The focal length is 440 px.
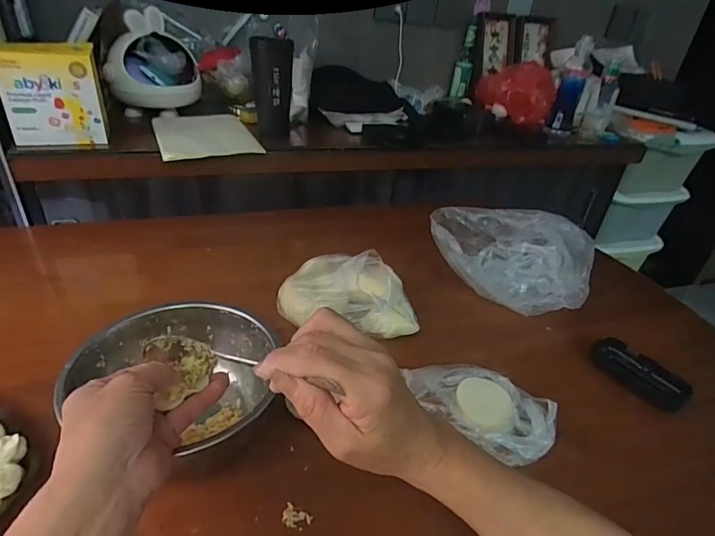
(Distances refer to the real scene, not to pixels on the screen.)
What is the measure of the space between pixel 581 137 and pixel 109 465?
1301mm

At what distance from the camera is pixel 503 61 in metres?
1.335

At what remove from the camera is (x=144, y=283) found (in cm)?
96.2

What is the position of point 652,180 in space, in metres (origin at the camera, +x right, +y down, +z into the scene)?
(0.938, -0.279, 1.405)

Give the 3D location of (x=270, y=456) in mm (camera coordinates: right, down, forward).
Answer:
(-80, 172, 404)

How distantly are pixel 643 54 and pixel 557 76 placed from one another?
0.499m

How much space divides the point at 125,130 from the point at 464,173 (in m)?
0.815

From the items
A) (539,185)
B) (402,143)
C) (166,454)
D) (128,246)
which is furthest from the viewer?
(539,185)

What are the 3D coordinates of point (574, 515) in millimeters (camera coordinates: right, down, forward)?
(140, 160, 285)

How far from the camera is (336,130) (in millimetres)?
1053

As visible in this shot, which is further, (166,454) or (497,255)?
(497,255)

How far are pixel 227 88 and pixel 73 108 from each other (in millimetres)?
323

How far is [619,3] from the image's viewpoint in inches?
56.21

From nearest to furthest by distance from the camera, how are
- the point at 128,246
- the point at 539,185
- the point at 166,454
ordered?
1. the point at 166,454
2. the point at 128,246
3. the point at 539,185

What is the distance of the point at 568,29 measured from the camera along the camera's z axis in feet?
4.554

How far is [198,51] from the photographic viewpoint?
102.3 centimetres

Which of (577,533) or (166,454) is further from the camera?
(166,454)

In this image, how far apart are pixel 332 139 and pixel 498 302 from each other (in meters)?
0.607

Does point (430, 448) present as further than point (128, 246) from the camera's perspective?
No

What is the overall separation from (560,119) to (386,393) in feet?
3.818

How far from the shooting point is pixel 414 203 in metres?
1.114

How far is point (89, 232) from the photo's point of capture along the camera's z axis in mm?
879

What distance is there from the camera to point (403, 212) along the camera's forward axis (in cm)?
111.2
